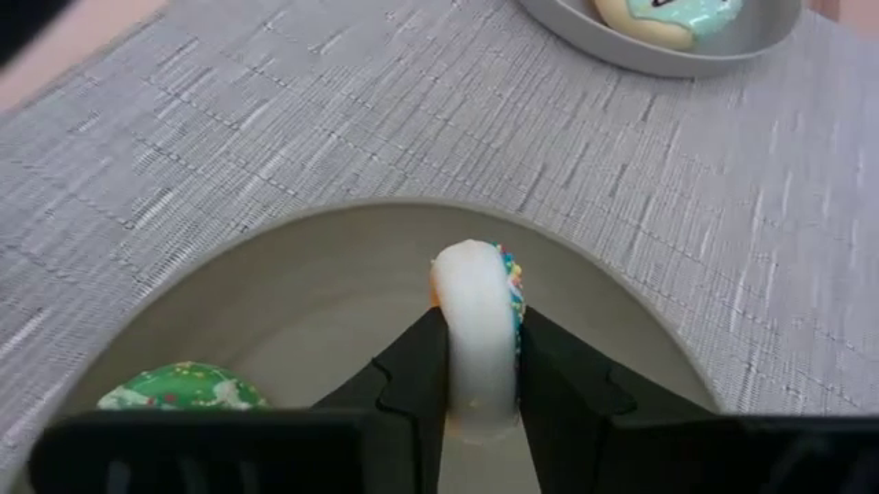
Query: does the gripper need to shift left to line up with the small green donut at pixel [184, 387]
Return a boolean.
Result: true
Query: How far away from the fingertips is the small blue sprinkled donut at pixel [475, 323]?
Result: 0.8 in
